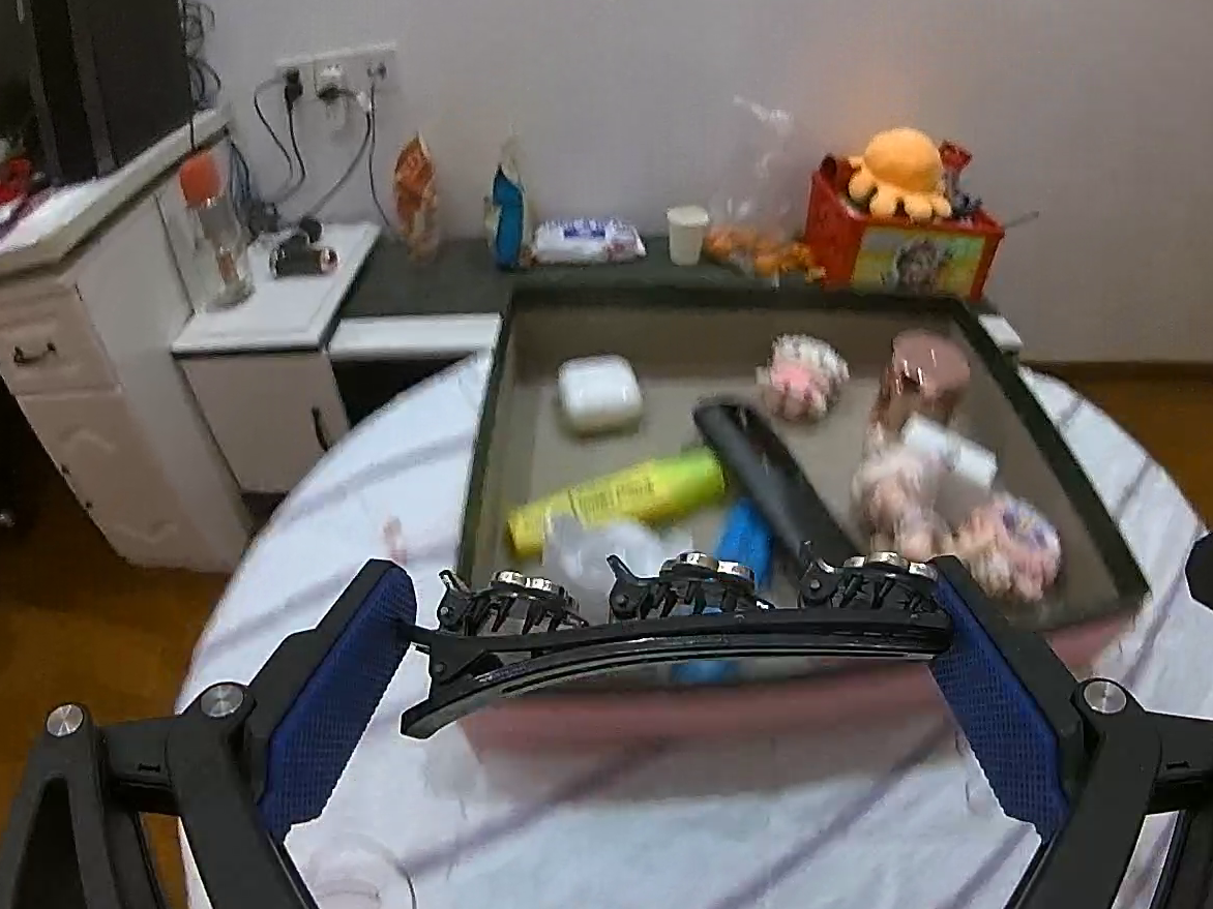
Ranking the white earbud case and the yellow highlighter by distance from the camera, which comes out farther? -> The white earbud case
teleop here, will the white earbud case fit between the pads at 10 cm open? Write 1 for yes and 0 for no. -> 1
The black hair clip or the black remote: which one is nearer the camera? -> The black hair clip
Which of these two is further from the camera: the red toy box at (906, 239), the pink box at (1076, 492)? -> The red toy box
